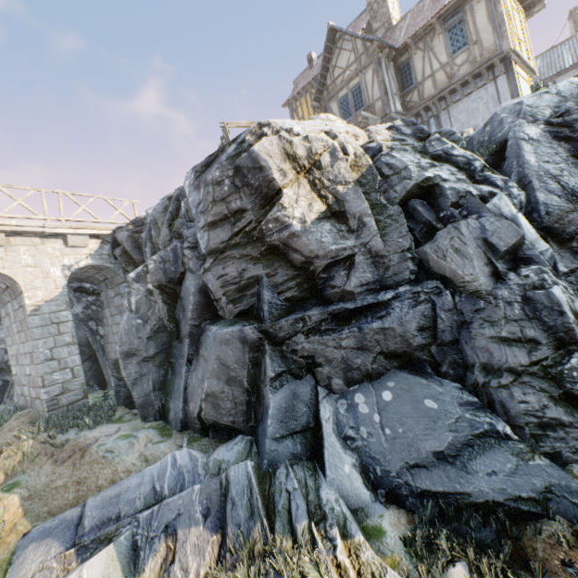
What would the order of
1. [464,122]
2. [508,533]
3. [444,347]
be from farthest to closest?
[464,122]
[444,347]
[508,533]

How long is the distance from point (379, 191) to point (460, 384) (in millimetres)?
4197

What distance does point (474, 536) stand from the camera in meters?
3.96

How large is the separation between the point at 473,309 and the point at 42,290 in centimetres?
1198

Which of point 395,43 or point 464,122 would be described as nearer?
point 464,122

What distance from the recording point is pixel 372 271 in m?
6.31

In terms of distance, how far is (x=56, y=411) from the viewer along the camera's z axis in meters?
9.23

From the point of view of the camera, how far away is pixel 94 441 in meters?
7.33

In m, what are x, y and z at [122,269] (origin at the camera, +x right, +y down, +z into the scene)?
(-6.43, -0.78, 11.43)

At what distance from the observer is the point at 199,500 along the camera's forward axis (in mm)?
4695

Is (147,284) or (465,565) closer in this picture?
(465,565)

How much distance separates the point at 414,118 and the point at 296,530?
17713mm

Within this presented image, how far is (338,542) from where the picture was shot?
11.9 ft

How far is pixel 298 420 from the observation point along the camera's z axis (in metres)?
5.86

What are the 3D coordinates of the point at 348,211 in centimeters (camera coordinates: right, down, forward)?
(129, -167, 639)

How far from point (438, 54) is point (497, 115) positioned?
8.82 m

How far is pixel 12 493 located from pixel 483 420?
9.12 meters

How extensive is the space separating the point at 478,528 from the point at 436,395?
180cm

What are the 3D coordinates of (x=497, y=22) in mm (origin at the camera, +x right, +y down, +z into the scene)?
(8428, -10752, 11976)

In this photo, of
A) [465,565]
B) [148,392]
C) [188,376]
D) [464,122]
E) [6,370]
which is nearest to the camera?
[465,565]

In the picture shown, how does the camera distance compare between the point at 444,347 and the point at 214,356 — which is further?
the point at 214,356

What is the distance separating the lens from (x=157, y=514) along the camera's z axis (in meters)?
4.64

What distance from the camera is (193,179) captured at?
7.97 meters
